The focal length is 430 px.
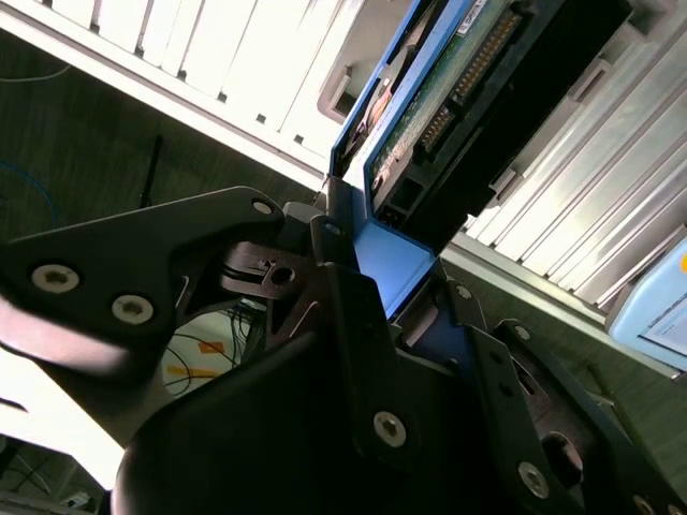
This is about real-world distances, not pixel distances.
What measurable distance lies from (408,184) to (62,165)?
4.939 feet

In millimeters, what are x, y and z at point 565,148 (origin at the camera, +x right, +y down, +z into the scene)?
(215, -103, 406)

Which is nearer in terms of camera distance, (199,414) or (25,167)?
(199,414)

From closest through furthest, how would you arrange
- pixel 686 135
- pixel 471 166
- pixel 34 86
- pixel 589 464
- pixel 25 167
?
pixel 589 464 → pixel 471 166 → pixel 686 135 → pixel 34 86 → pixel 25 167

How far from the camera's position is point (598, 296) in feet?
1.62

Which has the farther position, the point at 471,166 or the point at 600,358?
the point at 600,358

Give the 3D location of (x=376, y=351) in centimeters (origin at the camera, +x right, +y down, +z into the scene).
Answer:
(0.6, 1.8, 7.9)

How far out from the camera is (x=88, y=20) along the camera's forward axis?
0.36 metres

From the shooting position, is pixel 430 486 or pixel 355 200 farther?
pixel 355 200

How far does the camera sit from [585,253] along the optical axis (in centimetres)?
46.6

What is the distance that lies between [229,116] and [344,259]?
0.34 metres

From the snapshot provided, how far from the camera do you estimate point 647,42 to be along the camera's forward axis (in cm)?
32.8

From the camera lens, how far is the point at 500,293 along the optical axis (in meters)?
1.49

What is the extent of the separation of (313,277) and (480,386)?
43 mm

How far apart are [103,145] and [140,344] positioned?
1.43m

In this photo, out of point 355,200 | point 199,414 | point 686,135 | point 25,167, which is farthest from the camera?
point 25,167

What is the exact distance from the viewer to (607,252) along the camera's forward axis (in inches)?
18.31

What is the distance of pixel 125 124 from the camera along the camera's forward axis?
1.23 meters

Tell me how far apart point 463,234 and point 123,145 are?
1.17 meters

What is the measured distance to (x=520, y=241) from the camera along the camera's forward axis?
0.46 m

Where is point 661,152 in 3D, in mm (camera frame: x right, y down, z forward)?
(308, -99, 405)

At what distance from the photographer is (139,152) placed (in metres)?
1.27

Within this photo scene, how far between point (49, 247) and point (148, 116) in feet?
4.31
